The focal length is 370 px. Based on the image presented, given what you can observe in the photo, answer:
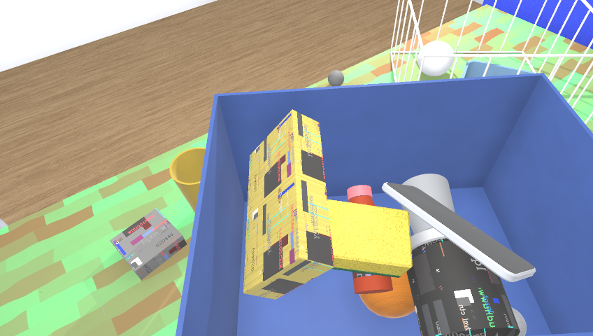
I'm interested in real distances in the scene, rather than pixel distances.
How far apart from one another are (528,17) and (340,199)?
74.9 centimetres

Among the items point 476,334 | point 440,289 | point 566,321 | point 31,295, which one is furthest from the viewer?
point 31,295

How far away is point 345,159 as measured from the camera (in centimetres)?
54.9

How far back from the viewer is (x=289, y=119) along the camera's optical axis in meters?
0.422

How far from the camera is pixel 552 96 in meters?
0.435

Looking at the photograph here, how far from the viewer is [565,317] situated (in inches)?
17.17

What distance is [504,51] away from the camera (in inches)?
33.89

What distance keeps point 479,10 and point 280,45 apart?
73.40 inches

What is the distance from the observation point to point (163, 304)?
1.684 feet

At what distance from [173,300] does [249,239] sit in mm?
193

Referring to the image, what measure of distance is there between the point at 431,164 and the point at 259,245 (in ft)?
1.035

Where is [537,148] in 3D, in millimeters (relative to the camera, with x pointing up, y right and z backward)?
(24, 301, -468)

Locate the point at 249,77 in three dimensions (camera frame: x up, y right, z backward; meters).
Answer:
(0.594, -0.305, -2.460)

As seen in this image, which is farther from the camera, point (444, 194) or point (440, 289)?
point (444, 194)

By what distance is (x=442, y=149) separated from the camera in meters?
0.542

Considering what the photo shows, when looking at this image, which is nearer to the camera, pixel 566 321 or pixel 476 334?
pixel 476 334

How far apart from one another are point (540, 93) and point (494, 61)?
44.4cm

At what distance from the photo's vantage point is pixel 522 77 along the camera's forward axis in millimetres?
452

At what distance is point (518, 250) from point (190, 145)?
0.567 meters

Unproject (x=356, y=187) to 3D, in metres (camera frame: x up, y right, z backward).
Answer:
(-0.023, 0.073, -0.451)

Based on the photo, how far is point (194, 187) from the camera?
0.513 meters

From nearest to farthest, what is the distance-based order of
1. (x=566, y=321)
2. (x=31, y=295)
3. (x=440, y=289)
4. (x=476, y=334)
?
(x=476, y=334), (x=440, y=289), (x=566, y=321), (x=31, y=295)
